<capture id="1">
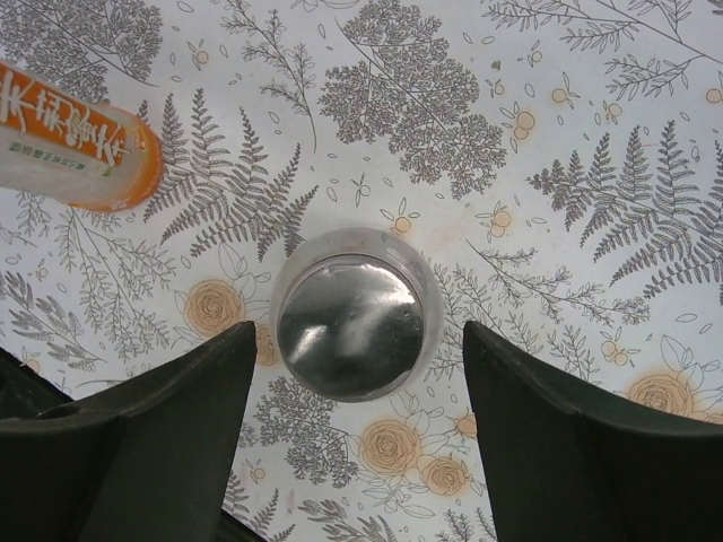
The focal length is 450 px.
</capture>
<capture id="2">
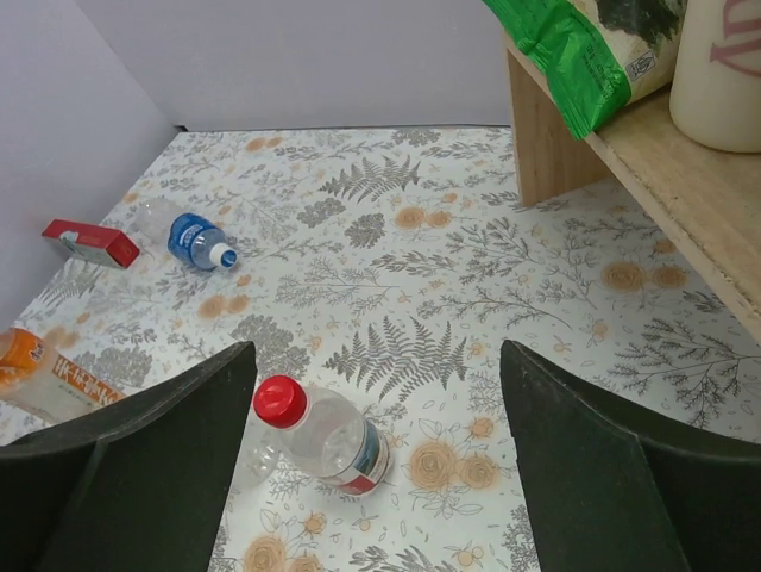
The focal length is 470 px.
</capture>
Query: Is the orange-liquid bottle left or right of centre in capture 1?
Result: Left.
